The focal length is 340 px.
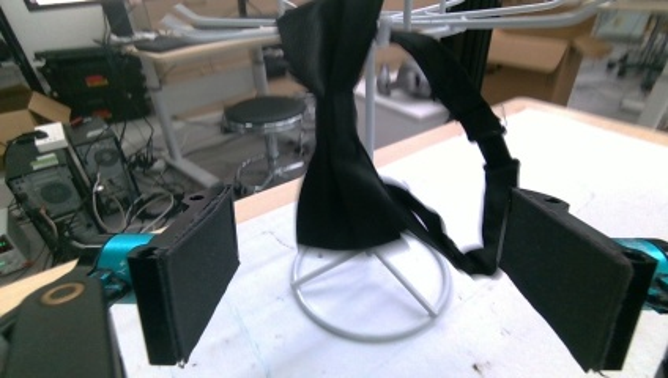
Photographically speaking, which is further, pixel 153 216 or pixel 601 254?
pixel 153 216

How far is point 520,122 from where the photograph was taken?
0.584 m

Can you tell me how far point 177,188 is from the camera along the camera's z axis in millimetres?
1606

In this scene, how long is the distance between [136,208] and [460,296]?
150.9 centimetres

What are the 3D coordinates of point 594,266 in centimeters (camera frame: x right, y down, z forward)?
(5.1, 1.5, 6.7)

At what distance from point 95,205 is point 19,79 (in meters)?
1.385

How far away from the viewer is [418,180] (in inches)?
17.04

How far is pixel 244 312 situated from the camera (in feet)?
0.893

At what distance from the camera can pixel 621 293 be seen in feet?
0.203

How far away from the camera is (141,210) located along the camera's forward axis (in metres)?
1.462

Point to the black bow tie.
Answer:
[339, 134]

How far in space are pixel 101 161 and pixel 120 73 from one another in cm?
115.7

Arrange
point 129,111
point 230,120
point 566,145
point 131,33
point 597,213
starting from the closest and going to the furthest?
1. point 597,213
2. point 566,145
3. point 230,120
4. point 131,33
5. point 129,111

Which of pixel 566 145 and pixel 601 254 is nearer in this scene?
pixel 601 254

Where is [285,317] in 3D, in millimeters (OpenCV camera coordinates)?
(-38, 100, 267)

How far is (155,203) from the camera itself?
1.501 m

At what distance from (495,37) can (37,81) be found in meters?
2.785

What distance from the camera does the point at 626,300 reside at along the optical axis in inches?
2.44
